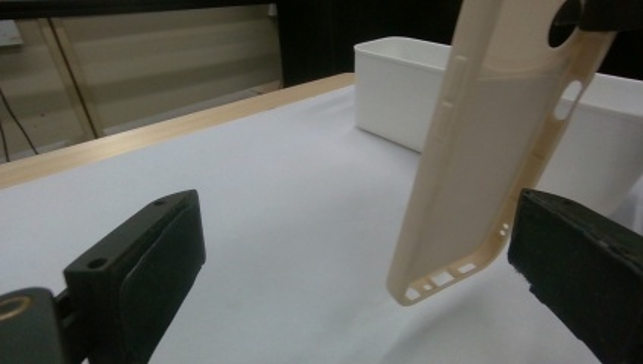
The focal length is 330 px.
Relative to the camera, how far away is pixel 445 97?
0.12 metres

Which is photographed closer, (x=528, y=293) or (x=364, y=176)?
(x=528, y=293)

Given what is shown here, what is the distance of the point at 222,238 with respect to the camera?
0.803 feet

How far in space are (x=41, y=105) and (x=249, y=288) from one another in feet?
4.40

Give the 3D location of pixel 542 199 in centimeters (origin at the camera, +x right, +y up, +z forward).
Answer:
(5.5, -0.4, 8.2)

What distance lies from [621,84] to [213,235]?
0.37 m

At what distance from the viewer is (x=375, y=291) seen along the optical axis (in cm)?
21.0

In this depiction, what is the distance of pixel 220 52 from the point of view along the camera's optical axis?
4.994 ft

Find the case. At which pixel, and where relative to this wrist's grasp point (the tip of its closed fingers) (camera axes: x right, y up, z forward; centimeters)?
(492, 152), offset (6.9, 2.1, 3.8)

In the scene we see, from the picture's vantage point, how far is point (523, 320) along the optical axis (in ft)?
0.65

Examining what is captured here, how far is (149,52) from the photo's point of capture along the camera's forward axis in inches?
51.52

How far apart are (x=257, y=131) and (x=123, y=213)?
173 mm

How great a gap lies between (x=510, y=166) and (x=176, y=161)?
0.29 metres

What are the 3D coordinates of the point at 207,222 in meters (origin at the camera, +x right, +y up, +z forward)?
(-0.090, -0.031, 0.259)

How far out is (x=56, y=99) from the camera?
1.15m

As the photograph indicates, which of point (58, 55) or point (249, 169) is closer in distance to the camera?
point (249, 169)

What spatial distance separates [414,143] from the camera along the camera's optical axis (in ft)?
1.15
